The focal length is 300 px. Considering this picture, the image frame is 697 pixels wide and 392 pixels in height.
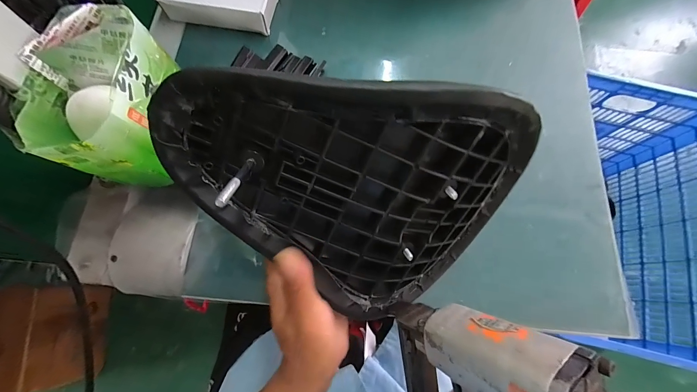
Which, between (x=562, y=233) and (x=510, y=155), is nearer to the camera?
(x=510, y=155)

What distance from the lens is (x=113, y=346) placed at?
0.933 m

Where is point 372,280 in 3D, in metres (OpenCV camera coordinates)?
(0.019, 0.067, 0.236)

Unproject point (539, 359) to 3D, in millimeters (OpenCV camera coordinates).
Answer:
(95, 81, 149)

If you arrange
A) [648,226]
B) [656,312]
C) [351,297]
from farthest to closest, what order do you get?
[648,226], [656,312], [351,297]

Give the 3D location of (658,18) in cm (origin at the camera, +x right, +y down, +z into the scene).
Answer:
(159.9, -91.8, 154.2)

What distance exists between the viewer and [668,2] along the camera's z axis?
5.130ft

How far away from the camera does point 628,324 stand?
0.280 m

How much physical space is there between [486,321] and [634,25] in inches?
83.15

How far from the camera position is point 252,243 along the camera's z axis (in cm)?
20.6

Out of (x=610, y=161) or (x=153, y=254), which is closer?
(x=153, y=254)

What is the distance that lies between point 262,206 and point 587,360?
202mm

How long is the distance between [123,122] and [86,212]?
0.163 meters

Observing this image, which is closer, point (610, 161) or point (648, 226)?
point (648, 226)

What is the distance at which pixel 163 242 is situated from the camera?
28.7 cm

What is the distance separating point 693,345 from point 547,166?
881 mm

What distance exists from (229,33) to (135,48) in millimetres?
206

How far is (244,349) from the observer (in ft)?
1.261

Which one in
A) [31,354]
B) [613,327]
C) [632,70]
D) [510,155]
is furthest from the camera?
[632,70]

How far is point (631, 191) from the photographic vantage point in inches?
40.99

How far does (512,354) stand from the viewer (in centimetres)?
15.4

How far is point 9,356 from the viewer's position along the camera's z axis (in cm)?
65.7

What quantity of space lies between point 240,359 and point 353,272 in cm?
26.0
